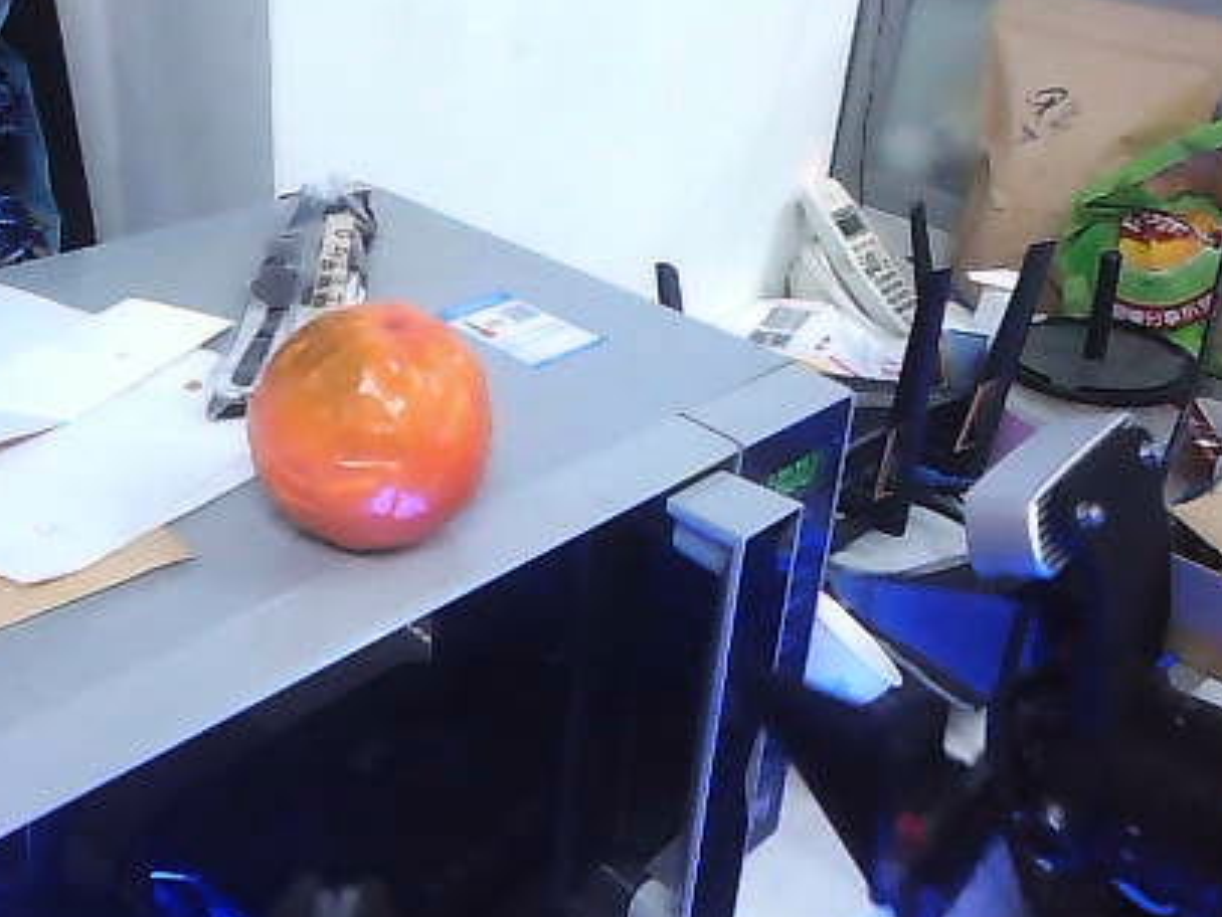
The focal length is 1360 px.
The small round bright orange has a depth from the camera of four hundred four millimetres.
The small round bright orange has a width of seventy-eight millimetres.
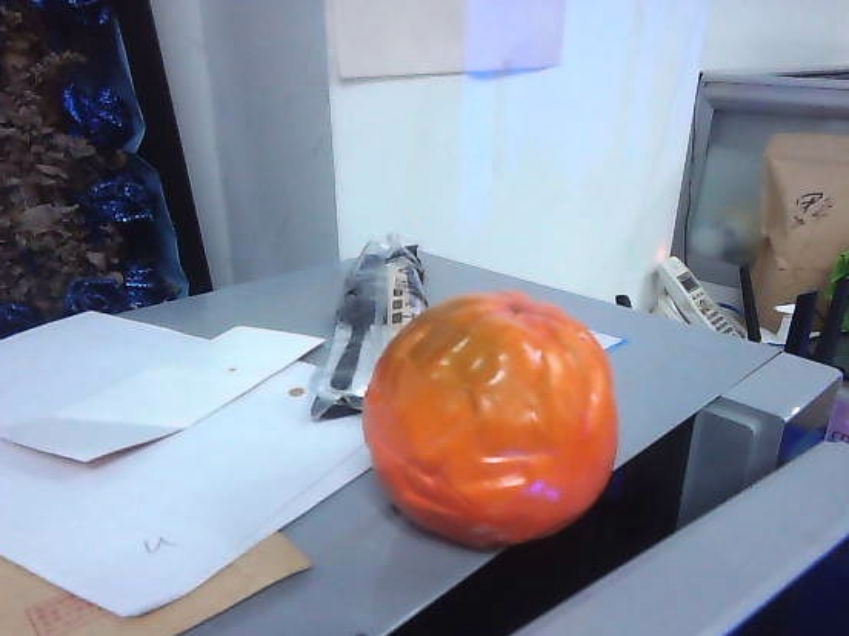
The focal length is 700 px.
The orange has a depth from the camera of one hundred eighty-three millimetres.
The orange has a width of seventy-four millimetres.
